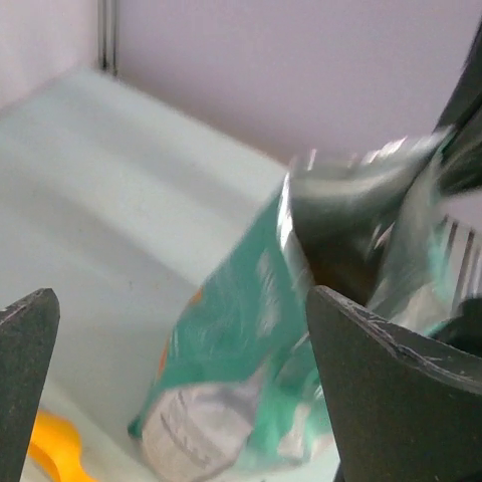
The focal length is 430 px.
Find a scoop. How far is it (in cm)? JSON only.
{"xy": [55, 454], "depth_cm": 40.0}
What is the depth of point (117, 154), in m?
0.73
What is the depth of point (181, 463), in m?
0.40
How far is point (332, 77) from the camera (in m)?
0.70
